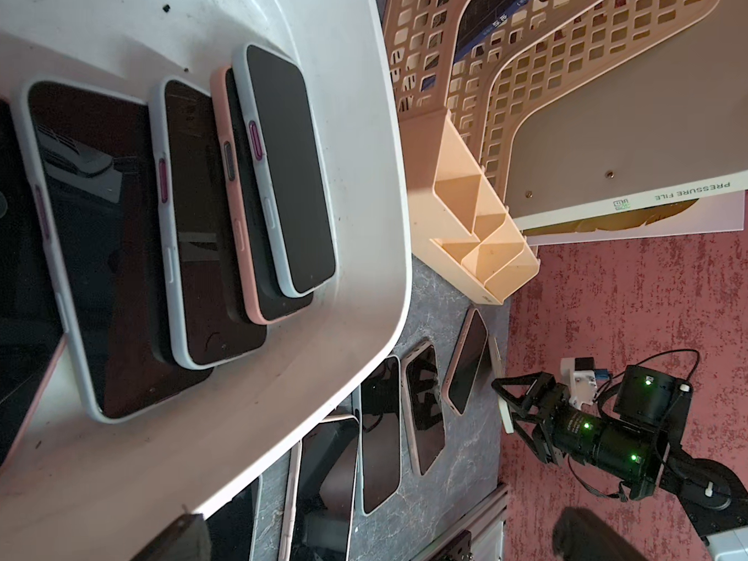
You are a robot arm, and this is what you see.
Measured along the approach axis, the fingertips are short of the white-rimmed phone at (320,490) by 0.163 m.
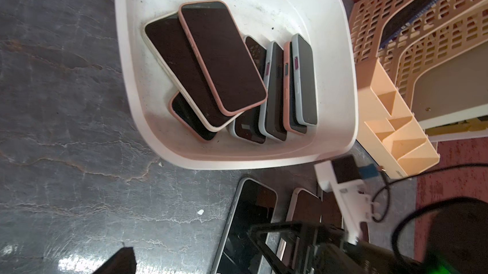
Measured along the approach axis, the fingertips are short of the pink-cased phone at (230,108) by 0.174 m.
